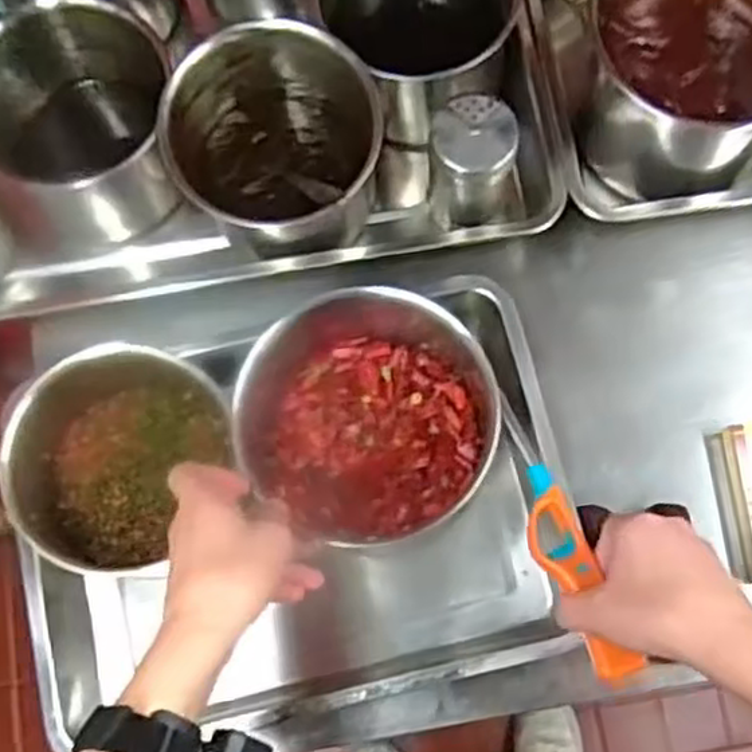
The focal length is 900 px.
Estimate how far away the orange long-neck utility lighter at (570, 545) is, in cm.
62.2
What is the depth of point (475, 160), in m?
0.66
